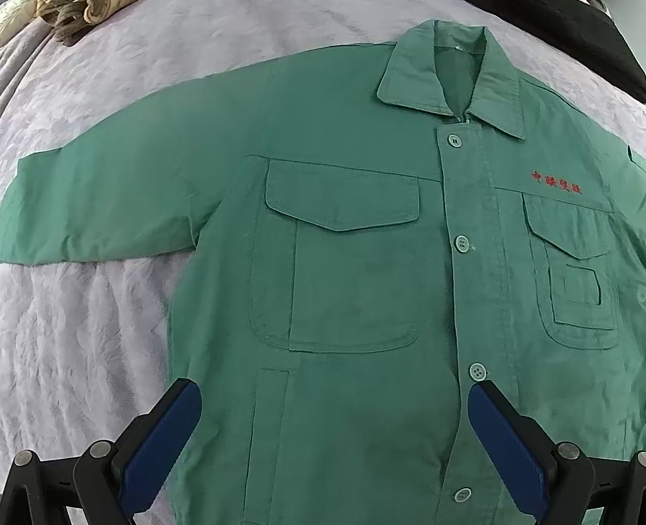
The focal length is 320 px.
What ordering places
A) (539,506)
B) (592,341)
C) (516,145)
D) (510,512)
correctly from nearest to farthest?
(539,506) → (510,512) → (592,341) → (516,145)

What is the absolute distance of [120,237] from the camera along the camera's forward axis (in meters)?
0.27

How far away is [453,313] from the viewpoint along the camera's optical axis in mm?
252

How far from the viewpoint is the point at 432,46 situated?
0.32 meters

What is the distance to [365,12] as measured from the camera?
1.100ft

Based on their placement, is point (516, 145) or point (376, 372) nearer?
point (376, 372)

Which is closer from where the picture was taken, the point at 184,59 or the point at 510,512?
the point at 510,512

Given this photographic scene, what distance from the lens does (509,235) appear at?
0.915ft

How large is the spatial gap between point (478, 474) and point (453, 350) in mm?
112

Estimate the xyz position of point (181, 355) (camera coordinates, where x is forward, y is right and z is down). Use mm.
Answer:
(233, -114, 73)

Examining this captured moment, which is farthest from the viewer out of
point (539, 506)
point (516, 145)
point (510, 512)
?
point (516, 145)

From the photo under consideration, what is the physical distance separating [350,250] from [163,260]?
17.5 centimetres

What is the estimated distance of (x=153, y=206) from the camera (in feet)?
0.90

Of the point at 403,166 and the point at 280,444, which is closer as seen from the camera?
the point at 280,444

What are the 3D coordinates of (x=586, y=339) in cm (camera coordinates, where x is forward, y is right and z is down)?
(23.6, 26.7, 7.3)

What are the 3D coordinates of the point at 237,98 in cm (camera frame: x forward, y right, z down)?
(31.4, -9.4, -18.3)

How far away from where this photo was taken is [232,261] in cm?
25.7

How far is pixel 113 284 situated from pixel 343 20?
16.69 inches

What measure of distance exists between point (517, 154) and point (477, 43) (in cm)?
18.2

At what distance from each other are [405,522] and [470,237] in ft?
0.85

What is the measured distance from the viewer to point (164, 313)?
262 mm

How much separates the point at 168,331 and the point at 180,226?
9.6cm

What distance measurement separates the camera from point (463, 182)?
295 millimetres
